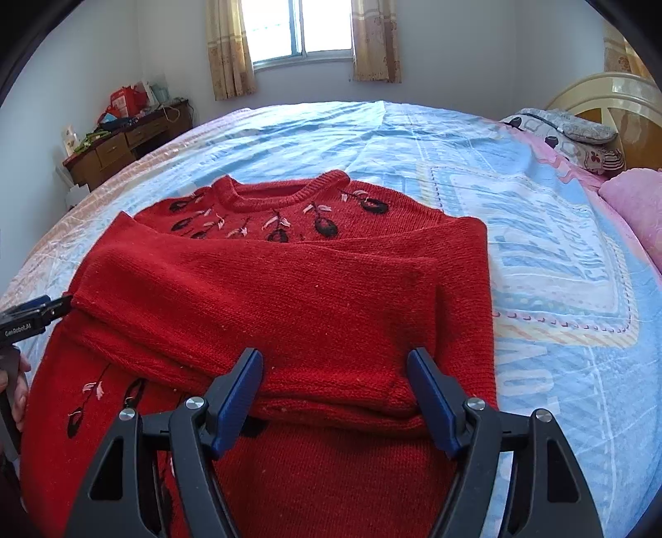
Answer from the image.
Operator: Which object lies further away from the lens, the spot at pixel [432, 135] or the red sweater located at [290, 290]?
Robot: The spot at pixel [432, 135].
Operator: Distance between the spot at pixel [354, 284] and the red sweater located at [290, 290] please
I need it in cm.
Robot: Around 3.5 cm.
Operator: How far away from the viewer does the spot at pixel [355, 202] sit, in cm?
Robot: Around 22.3 cm.
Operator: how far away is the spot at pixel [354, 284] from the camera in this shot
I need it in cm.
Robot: Around 13.6 cm.
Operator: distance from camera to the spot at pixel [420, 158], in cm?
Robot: Around 32.7 cm.
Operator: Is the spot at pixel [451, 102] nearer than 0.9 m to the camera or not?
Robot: No.
